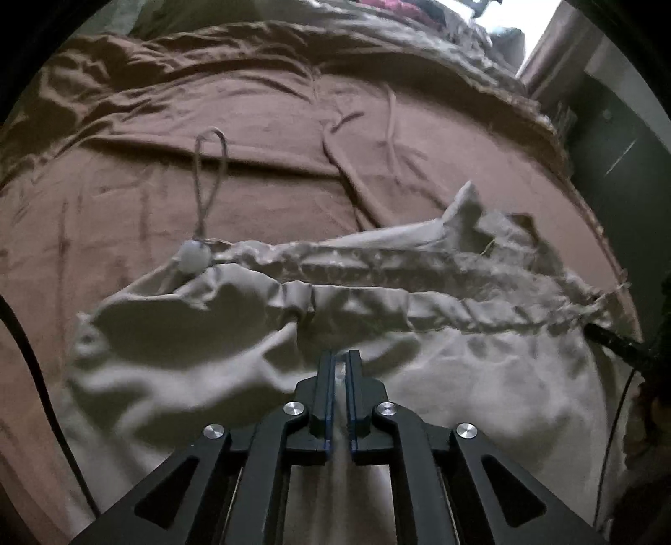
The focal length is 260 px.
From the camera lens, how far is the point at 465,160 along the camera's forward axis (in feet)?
0.917

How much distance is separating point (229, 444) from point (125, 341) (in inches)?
2.93

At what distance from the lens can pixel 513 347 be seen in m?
0.139

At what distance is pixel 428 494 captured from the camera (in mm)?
41

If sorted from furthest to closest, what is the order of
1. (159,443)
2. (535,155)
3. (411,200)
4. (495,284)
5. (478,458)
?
(535,155) > (411,200) > (495,284) > (159,443) > (478,458)

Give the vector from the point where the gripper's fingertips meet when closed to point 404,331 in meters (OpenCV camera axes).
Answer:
(0.036, -0.013, 0.004)

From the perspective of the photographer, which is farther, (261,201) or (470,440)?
(261,201)

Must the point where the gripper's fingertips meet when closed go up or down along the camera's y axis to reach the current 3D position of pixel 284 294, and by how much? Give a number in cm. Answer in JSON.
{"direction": "up", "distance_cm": 3.3}

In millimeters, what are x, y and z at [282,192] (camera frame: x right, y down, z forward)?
(-40, -73, 181)

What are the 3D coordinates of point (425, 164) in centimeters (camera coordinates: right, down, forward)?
(9.4, -13.4, 23.9)

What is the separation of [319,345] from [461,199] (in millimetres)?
160

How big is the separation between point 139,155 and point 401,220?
0.253 meters

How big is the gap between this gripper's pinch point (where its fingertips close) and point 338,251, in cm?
5.8

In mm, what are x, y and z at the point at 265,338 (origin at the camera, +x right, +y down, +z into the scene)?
(-32, 22, 114)

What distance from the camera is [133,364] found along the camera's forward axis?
8.8cm

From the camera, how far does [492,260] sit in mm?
175

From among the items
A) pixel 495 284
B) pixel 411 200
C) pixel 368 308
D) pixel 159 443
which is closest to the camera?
pixel 159 443

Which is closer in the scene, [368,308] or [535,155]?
[368,308]

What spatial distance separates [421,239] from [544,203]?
1.185ft

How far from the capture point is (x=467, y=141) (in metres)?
0.330

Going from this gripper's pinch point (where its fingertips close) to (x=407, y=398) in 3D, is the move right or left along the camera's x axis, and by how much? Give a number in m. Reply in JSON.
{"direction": "right", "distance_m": 0.034}

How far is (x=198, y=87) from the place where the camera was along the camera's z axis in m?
0.252

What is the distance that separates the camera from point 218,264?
11.1 cm

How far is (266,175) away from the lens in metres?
0.187

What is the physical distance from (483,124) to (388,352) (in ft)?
1.972

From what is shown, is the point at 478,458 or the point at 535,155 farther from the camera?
the point at 535,155

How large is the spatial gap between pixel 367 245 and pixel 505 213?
0.204m
